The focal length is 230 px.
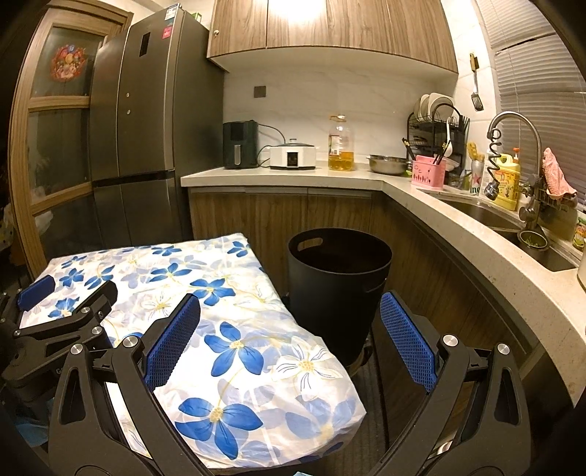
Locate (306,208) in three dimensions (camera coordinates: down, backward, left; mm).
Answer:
(-114, -1018, -74)

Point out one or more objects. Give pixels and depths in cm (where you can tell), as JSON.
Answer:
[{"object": "faucet", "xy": [539, 145]}, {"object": "counter", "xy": [293, 176], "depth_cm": 96.2}, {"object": "black trash bin", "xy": [339, 282], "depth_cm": 36.4}, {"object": "oil bottle", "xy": [341, 147], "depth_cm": 120.3}]

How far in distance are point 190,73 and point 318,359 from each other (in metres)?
1.34

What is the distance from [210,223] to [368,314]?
92.2 centimetres

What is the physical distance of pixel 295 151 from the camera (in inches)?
45.27

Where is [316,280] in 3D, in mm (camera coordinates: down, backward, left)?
(83, -381, -46)

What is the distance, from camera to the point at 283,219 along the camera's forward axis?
1049mm

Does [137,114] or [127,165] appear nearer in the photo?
[137,114]

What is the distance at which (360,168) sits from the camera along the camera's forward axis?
1424 mm

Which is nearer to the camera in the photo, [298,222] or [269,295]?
[269,295]

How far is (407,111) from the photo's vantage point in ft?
4.06

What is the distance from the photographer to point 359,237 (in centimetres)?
54.0

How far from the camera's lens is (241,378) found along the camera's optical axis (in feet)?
0.80

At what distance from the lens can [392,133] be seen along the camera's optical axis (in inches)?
51.80

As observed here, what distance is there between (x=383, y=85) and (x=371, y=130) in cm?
36.6

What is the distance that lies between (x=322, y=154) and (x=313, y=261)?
1.06 meters

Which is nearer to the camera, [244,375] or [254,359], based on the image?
[244,375]

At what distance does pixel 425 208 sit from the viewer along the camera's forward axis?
1.610 feet
